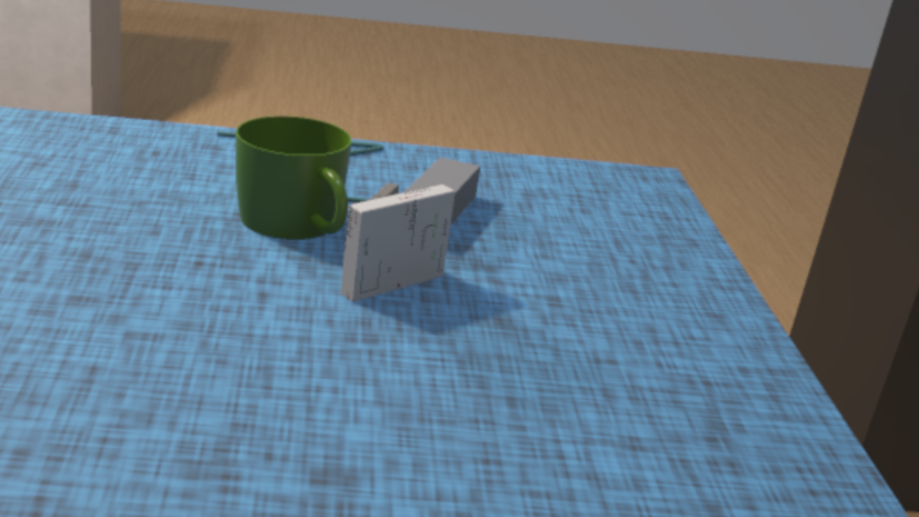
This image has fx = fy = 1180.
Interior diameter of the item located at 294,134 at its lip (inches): 3.7
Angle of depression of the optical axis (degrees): 24
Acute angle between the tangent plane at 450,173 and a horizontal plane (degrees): 0
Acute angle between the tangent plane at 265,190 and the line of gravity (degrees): 4
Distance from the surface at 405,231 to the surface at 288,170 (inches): 4.6
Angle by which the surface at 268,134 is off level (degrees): 89
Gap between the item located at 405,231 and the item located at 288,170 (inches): 1.8
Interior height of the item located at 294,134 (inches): 2.7
